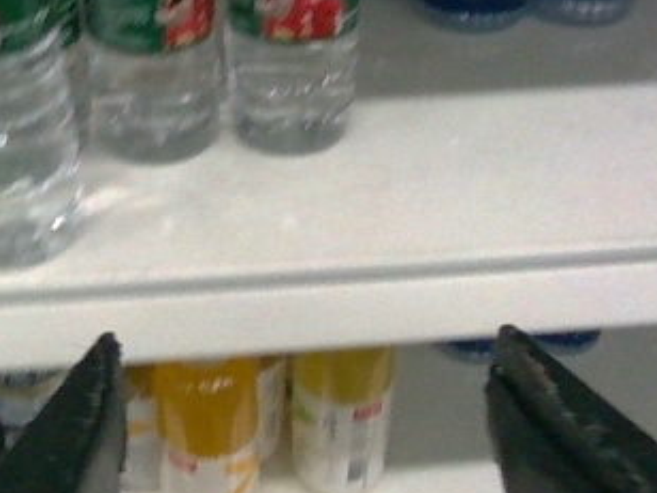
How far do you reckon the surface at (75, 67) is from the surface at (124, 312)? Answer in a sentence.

The segment joining the surface at (75, 67) and the surface at (124, 312) has a length of 12.4 cm.

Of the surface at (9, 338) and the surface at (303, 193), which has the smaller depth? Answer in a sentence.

Of the surface at (9, 338) and the surface at (303, 193), the camera is closer to the surface at (9, 338).

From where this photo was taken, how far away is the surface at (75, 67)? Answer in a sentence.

The distance from the camera to the surface at (75, 67) is 38.5 cm.

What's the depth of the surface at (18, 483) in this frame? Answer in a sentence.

The estimated depth of the surface at (18, 483) from the camera is 7.4 cm.

